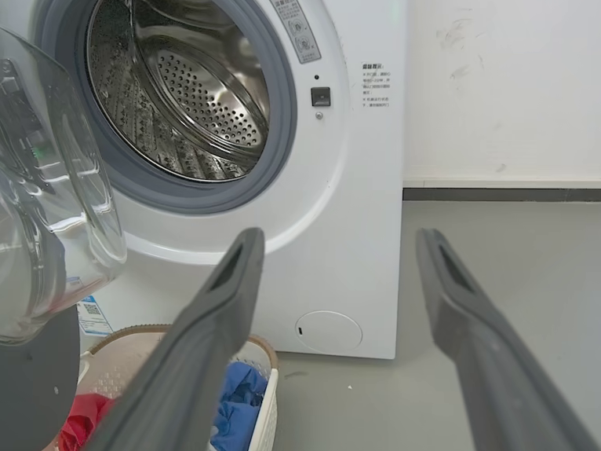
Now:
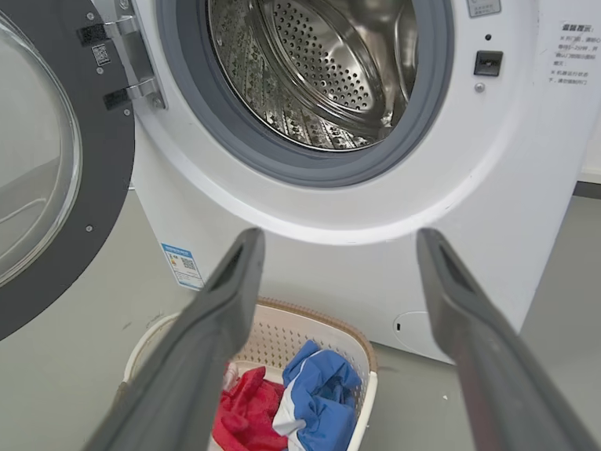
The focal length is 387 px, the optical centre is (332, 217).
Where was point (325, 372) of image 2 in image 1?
[233, 381]
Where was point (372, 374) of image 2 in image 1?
[272, 372]
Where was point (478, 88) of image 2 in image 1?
[318, 116]
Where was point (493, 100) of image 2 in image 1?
[331, 124]
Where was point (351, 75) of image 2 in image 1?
[238, 116]
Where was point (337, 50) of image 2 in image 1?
[223, 94]
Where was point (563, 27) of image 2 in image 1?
[363, 66]
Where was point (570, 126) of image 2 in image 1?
[387, 138]
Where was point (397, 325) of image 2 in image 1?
[299, 329]
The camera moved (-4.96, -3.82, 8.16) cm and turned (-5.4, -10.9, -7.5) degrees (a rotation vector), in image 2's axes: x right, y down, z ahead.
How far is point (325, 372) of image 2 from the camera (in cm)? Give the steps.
Match in image 1: (233, 381)
Lens distortion: small
Corrected for the turn = (233, 381) rotated by (5.4, 10.9, 7.5) degrees = (294, 326)
Parallax in y = 326 − 372 = -46 px
Pixels from centre = 326 − 217 = 109 px
Depth = (focal length × move down − pixels from centre × move ahead) ÷ parallax = (387 × (-3.82) − 109 × 8.16) ÷ (-46) = (-1478.34 − 889.44) ÷ (-46) = -2367.78 ÷ (-46) = 51.5 cm
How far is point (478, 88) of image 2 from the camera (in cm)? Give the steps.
Match in image 1: (318, 116)
Lens distortion: small
Corrected for the turn = (318, 116) rotated by (5.4, 10.9, 7.5) degrees = (409, 78)
Parallax in x = 409 − 478 = -69 px
Pixels from centre = 409 − 332 = 77 px
Depth = (focal length × move right − pixels from centre × move ahead) ÷ parallax = (387 × (-4.96) − 77 × 8.16) ÷ (-69) = (-1919.52 − 628.32) ÷ (-69) = -2547.84 ÷ (-69) = 36.9 cm
